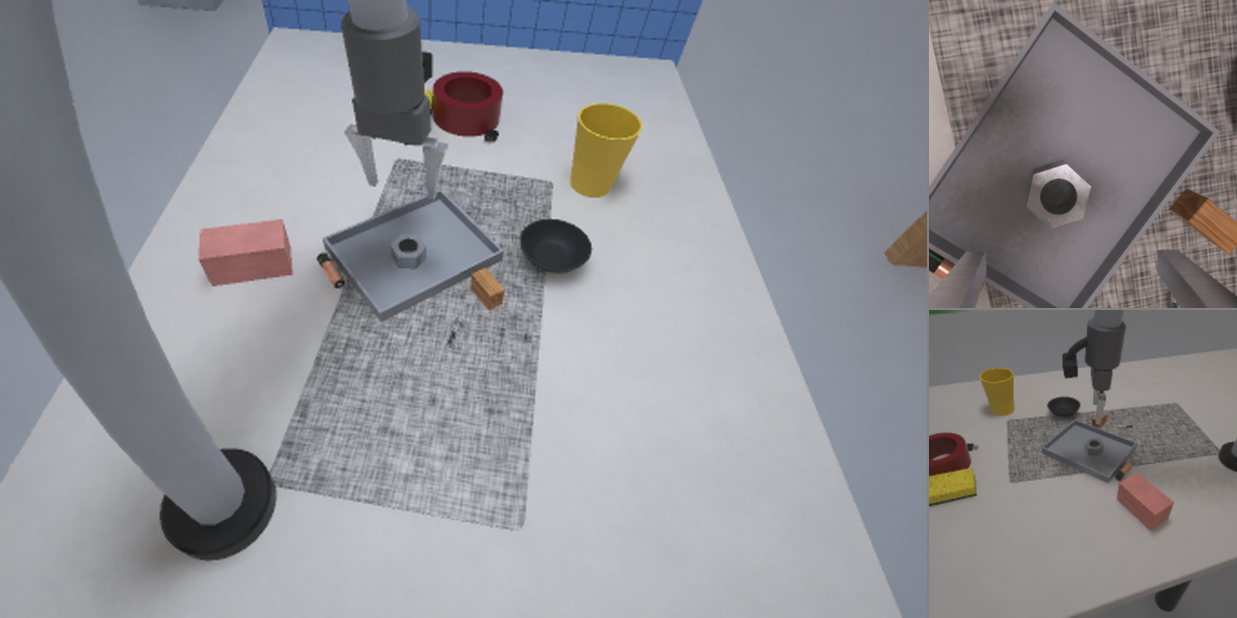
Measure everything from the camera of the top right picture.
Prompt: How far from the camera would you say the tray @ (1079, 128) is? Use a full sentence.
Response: The distance from the camera to the tray @ (1079, 128) is 8.0 inches.

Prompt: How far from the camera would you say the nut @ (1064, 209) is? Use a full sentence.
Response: The distance from the camera to the nut @ (1064, 209) is 7.7 inches.

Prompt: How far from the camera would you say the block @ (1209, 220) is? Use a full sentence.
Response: The distance from the camera to the block @ (1209, 220) is 8.0 inches.

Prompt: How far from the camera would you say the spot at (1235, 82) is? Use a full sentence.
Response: The distance from the camera to the spot at (1235, 82) is 8.9 inches.

